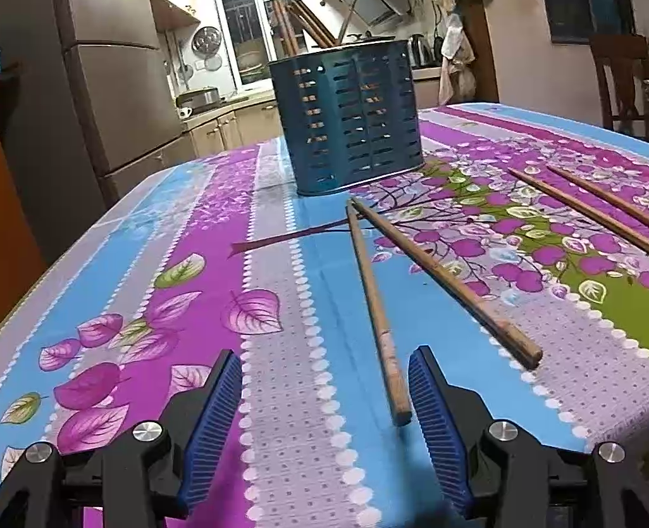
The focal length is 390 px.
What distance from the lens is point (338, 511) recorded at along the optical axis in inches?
4.33

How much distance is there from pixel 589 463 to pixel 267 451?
0.11 meters

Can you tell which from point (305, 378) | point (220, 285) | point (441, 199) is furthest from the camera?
point (441, 199)

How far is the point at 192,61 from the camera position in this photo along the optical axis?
3159 millimetres

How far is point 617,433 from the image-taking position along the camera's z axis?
101 millimetres

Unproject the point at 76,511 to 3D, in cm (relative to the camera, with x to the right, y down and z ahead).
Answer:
(-5.6, 5.7, 6.2)

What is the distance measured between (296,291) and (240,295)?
38 mm

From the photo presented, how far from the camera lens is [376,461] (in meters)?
0.12

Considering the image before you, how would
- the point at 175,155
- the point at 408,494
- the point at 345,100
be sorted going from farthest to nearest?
the point at 175,155 > the point at 345,100 > the point at 408,494

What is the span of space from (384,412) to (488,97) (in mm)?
1738

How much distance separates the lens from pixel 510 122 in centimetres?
56.6

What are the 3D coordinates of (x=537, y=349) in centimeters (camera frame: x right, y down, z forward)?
(8.9, 3.6, 14.3)

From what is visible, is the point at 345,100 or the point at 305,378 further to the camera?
the point at 345,100

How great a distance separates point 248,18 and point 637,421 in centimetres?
401.5

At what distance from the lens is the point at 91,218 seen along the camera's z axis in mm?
898

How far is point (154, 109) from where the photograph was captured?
111.7cm

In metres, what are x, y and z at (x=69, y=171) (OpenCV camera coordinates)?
(-0.664, -0.235, 0.839)

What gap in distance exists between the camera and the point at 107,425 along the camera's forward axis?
159mm

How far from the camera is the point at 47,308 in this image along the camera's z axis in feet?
0.96

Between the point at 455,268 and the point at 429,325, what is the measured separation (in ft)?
0.18

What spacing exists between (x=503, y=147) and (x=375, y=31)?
2776 millimetres

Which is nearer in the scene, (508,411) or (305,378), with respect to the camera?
(508,411)

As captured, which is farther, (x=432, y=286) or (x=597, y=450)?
(x=432, y=286)
